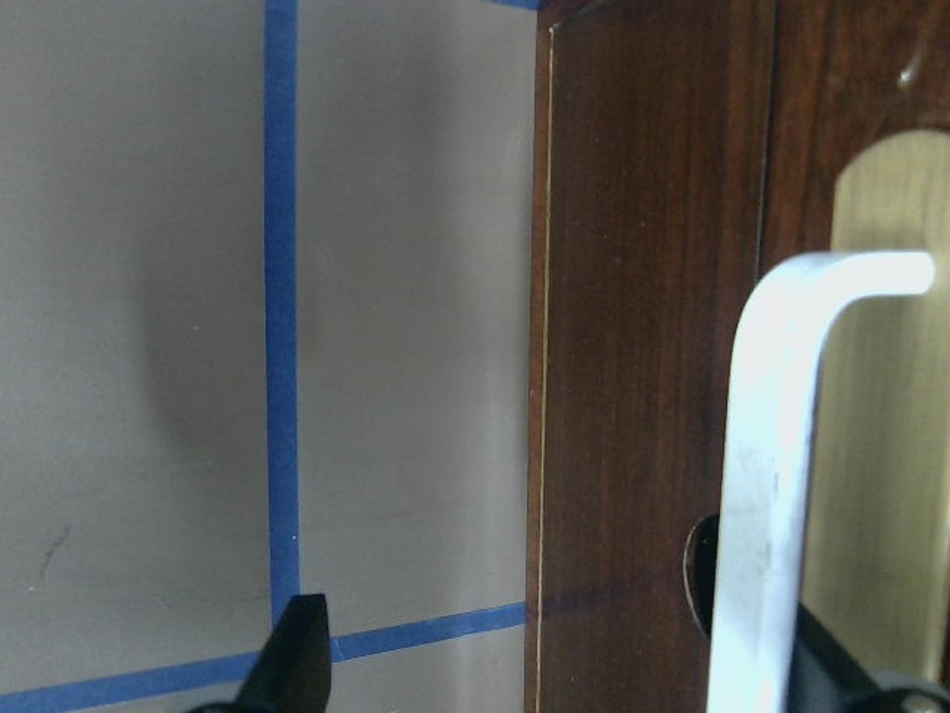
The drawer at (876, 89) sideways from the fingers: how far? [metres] right 0.064 metres
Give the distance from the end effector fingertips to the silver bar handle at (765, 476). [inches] approximately 2.7 inches
